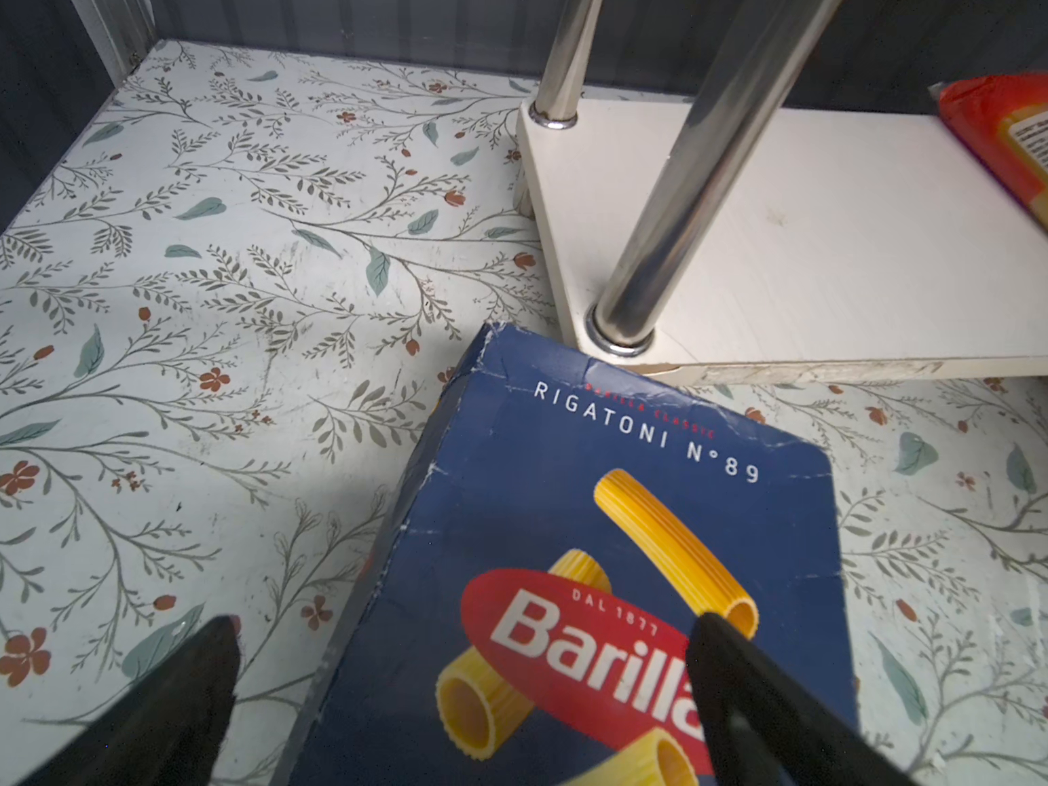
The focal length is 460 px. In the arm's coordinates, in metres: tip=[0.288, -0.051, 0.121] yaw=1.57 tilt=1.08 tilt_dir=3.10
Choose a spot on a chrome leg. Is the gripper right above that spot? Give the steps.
Chrome leg: at (677, 183)
Going straight down, the gripper lands at: (449, 664)
Gap right in the image ≈ 0.065 m
Gap up in the image ≈ 0.110 m
Image right, in the arm's axes = (cos(yaw), sin(yaw)) = (cos(1.57), sin(1.57)) = (0.001, 1.000)
Image up, in the arm's axes = (-sin(yaw), cos(yaw)) = (-1.000, 0.001)
Move = gap right * image right + gap up * image up = 0.065 * (0.001, 1.000) + 0.110 * (-1.000, 0.001) = (-0.110, 0.065) m
Target = tip + move = (0.288, -0.051) + (-0.110, 0.065) = (0.178, 0.014) m
Distance to move = sqrt((-0.110)^2 + 0.065^2) = 0.128 m
Lined up (within 0.02 m)? 0.128 >= 0.02, so no
